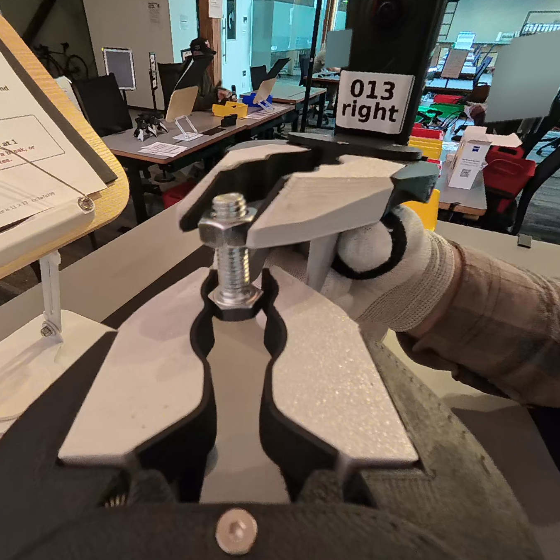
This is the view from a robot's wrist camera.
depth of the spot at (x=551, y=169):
2.216 m.
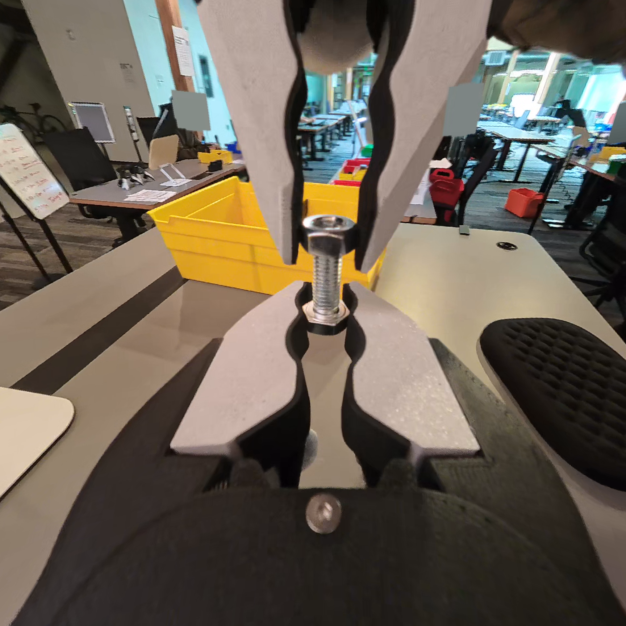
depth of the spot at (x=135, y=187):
2.350 m.
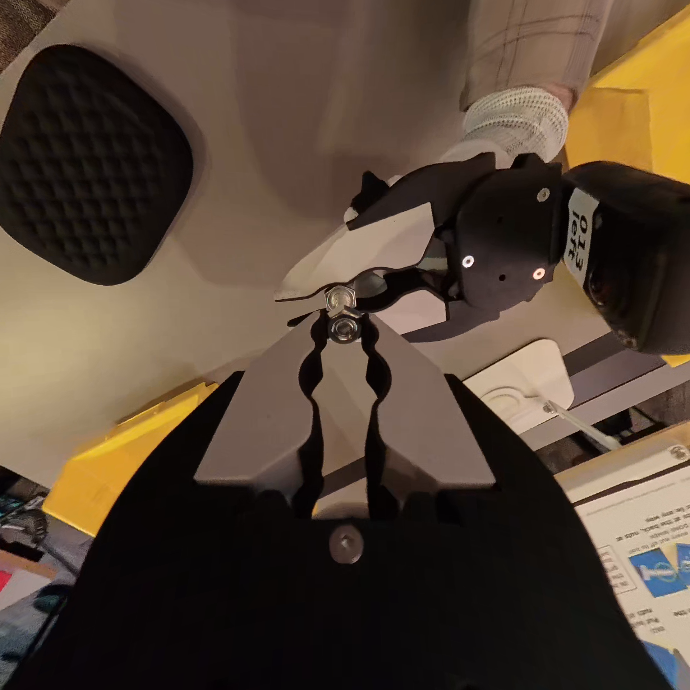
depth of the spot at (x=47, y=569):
1.151 m.
